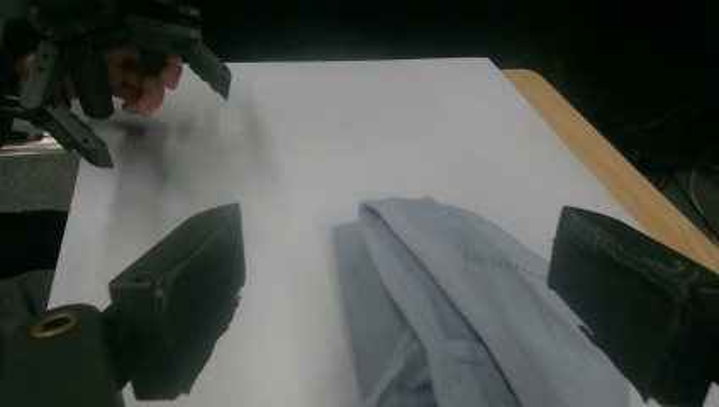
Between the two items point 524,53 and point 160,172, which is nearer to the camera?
point 160,172

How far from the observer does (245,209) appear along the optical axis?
1.018ft

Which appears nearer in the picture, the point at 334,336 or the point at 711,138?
the point at 334,336

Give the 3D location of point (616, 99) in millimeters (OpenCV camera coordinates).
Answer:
(915, -369, 1299)

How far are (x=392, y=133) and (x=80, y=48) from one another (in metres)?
0.27

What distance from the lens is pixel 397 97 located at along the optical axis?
446 millimetres

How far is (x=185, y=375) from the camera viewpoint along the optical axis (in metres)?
0.07

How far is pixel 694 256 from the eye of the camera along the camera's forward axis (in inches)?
14.77

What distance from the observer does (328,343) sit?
0.25m

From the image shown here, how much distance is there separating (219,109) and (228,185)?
109 millimetres

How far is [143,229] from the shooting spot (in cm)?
28.4

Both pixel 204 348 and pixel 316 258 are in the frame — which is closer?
pixel 204 348

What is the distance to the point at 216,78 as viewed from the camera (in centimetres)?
27.0

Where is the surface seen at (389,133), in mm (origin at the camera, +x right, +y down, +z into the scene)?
(33, -76, 402)

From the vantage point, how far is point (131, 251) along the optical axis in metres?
0.27

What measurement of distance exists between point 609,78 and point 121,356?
1599 mm

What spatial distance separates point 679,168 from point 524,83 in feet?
4.28

